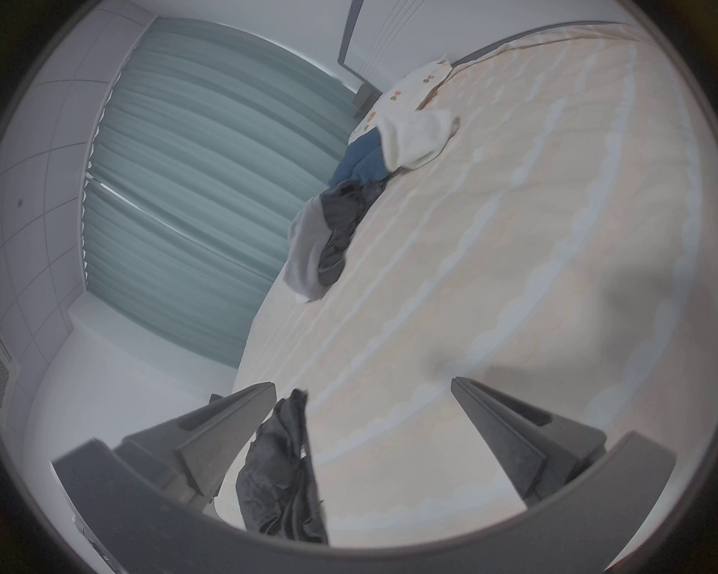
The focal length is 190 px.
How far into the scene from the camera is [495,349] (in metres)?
0.105

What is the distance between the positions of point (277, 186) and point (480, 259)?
5.249ft

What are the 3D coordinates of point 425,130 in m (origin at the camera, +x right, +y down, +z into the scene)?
(0.108, -0.255, 0.252)

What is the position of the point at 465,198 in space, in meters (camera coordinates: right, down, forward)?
(0.115, -0.095, 0.181)

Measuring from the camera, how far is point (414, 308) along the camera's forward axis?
0.181m

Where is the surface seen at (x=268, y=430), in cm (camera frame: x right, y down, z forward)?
(-16.6, 26.3, 28.8)

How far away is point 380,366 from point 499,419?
0.137 meters

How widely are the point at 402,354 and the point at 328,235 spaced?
0.298 meters

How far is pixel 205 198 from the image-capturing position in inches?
48.49

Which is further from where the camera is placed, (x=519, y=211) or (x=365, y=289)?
(x=365, y=289)

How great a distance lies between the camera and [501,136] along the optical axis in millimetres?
161

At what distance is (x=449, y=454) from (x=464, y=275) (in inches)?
5.22

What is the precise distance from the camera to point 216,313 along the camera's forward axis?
1815 mm

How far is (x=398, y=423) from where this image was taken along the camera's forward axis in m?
0.135

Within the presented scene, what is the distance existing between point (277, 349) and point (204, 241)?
5.121ft

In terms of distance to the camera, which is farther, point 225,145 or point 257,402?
point 225,145

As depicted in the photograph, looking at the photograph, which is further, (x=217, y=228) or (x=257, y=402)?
(x=217, y=228)

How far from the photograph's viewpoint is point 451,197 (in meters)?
0.200

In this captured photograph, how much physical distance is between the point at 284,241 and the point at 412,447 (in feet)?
5.549

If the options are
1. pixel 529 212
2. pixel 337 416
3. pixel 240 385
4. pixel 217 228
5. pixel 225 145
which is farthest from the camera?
pixel 217 228

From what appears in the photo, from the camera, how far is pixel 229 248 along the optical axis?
1.505m

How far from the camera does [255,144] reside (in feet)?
3.699

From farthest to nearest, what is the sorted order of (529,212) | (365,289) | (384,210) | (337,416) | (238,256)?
(238,256) > (384,210) > (365,289) > (337,416) > (529,212)
